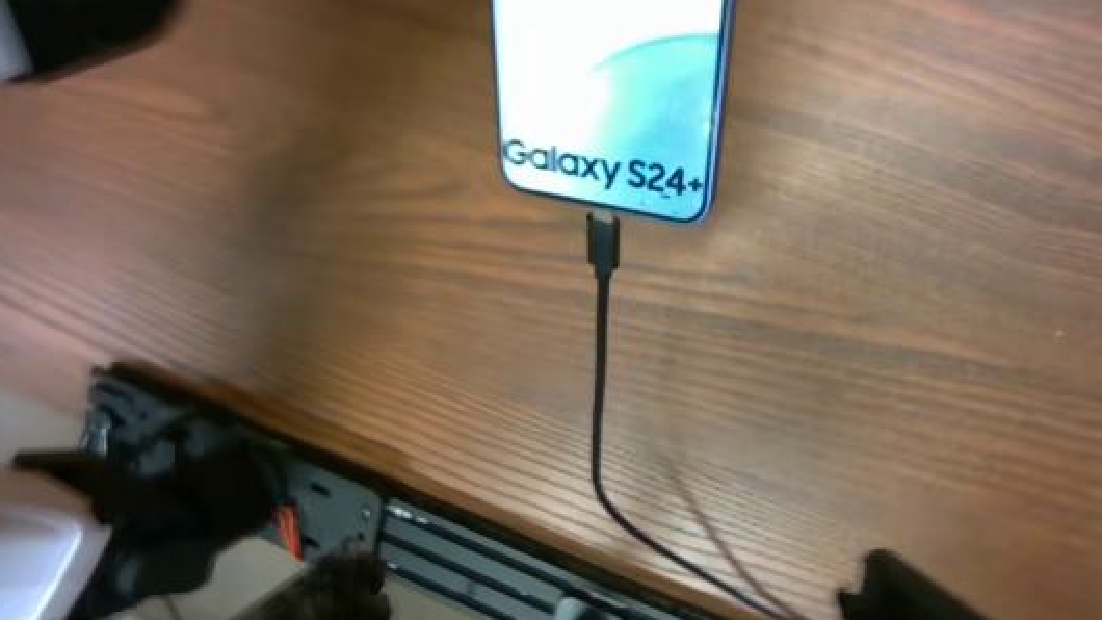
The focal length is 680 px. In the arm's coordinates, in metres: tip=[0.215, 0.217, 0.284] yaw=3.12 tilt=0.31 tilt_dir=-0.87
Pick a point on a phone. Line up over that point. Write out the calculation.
Phone: at (610, 28)
Where the gripper would land: (743, 295)
Gap right in the image ~ -0.031 m
Gap up in the image ~ 0.101 m
Image right, in the arm's axes = (cos(yaw), sin(yaw)) = (cos(3.12), sin(3.12)) = (-1.000, 0.022)
Image up, in the arm's axes = (-sin(yaw), cos(yaw)) = (-0.022, -1.000)
Move = gap right * image right + gap up * image up = -0.031 * (-1.000, 0.022) + 0.101 * (-0.022, -1.000) = (0.029, -0.102) m
Target = tip + move = (0.215, 0.217) + (0.029, -0.102) = (0.244, 0.115) m
Distance to move = sqrt(0.029**2 + (-0.102)**2) = 0.106 m
Lined up to begin with (within 0.02 m)? 0.106 >= 0.02, so no
